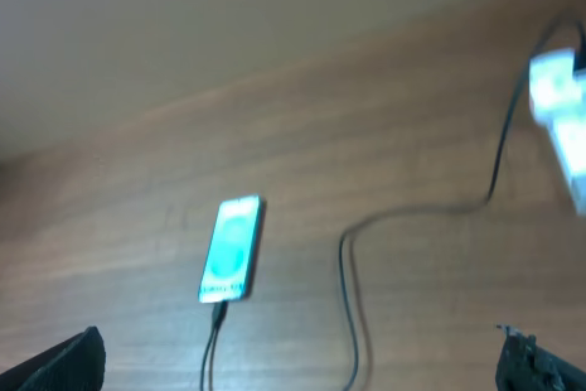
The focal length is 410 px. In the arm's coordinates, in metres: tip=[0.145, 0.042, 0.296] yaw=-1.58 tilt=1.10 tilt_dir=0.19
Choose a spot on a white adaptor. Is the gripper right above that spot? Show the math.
White adaptor: pixel (576, 106)
Where the gripper would land: below the image
Offset right in the image ≈ 0.192 m
Offset up in the image ≈ 0.297 m
Image right, in the arm's axes = (cos(yaw), sin(yaw)) = (cos(-1.58), sin(-1.58)) = (-0.009, -1.000)
Image up, in the arm's axes = (-sin(yaw), cos(yaw)) = (1.000, -0.009)
Move = offset right × image right + offset up × image up = 0.192 × (-0.009, -1.000) + 0.297 × (1.000, -0.009) = (0.295, -0.195) m
Target = tip + move = (0.145, 0.042) + (0.295, -0.195) = (0.440, -0.153) m
Length of the move = √(0.295² + (-0.195)²) = 0.354 m
Lined up (within 0.02 m)? 0.354 ≥ 0.02, so no
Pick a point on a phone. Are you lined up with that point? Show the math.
Phone: pixel (228, 268)
Where the gripper would land: below the image
Offset right in the image ≈ -0.223 m
Offset up in the image ≈ 0.216 m
Image right, in the arm's axes = (cos(yaw), sin(yaw)) = (cos(-1.58), sin(-1.58)) = (-0.009, -1.000)
Image up, in the arm's axes = (-sin(yaw), cos(yaw)) = (1.000, -0.009)
Move = offset right × image right + offset up × image up = -0.223 × (-0.009, -1.000) + 0.216 × (1.000, -0.009) = (0.218, 0.221) m
Target = tip + move = (0.145, 0.042) + (0.218, 0.221) = (0.363, 0.263) m
Length of the move = √(0.218² + 0.221²) = 0.310 m
Lined up (within 0.02 m)? 0.310 ≥ 0.02, so no
